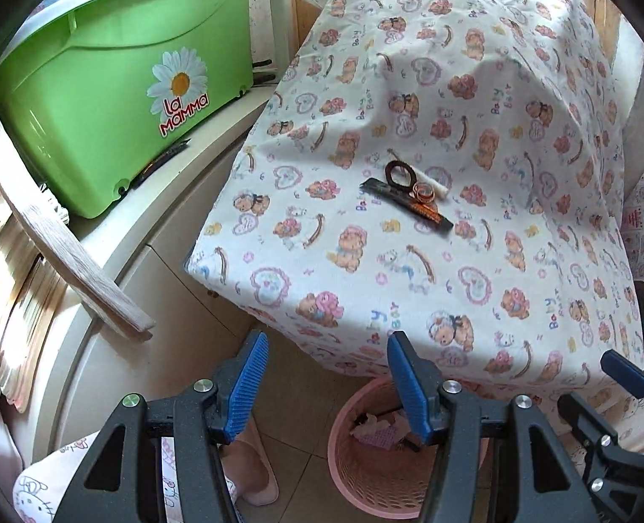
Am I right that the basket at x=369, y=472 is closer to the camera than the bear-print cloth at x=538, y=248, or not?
No.
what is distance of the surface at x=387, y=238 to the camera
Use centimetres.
21.9 cm.
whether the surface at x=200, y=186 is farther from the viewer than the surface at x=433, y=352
Yes.
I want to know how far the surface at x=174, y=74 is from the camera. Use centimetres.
23.1 cm.
